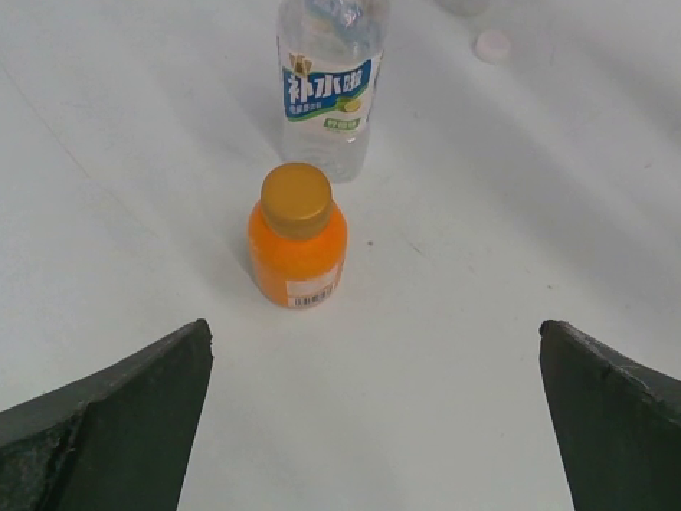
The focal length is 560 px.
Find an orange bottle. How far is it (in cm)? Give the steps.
Position in the image: (297, 228)
Edges: (248, 235), (346, 235)
Size in the image = 346 - 248 = 98 px
Physical size ≈ 6.1 cm
Distance = focal length * physical size / size in the image = 560 * 6.1 / 98 = 34.9 cm
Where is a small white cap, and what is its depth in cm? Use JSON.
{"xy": [493, 45], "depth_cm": 53.9}
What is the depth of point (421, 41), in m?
0.533
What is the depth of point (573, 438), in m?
0.124
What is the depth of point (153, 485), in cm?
11.1
